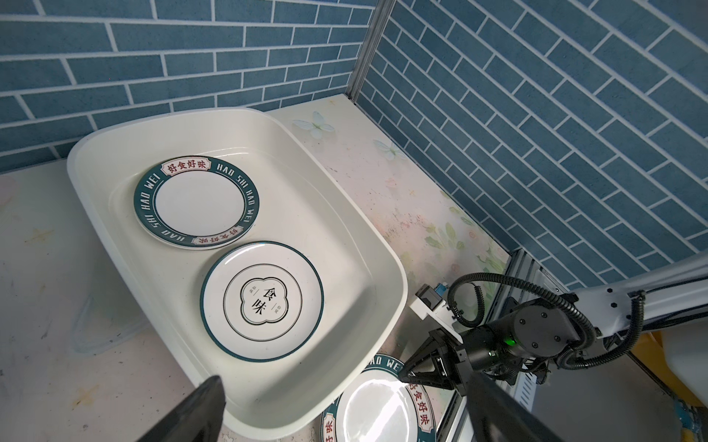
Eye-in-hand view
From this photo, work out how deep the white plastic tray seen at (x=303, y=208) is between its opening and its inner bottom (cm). 8.7 centimeters
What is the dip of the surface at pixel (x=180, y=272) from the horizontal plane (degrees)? 1°
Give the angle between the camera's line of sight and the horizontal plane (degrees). 46°
